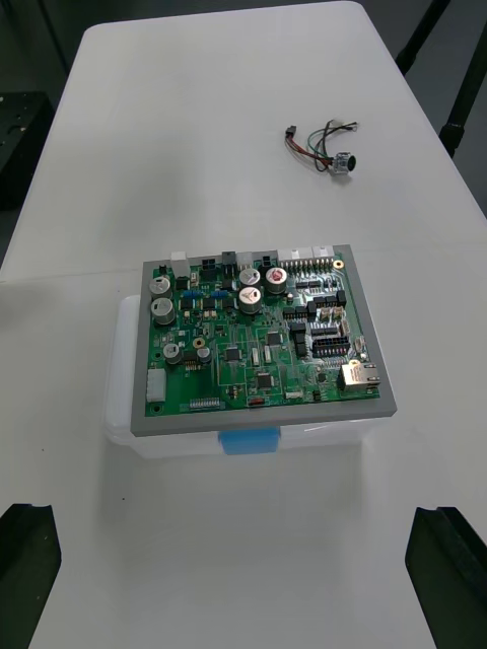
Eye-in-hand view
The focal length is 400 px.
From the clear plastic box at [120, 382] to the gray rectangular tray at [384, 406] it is 21.0 cm.
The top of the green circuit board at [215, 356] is 15.9 cm above the table.
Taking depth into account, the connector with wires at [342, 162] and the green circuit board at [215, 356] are 46.7 cm apart.
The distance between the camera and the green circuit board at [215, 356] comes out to 31.1 cm.
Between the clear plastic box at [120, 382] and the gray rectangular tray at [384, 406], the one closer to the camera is the gray rectangular tray.
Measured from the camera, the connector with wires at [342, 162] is 63.3 cm away.
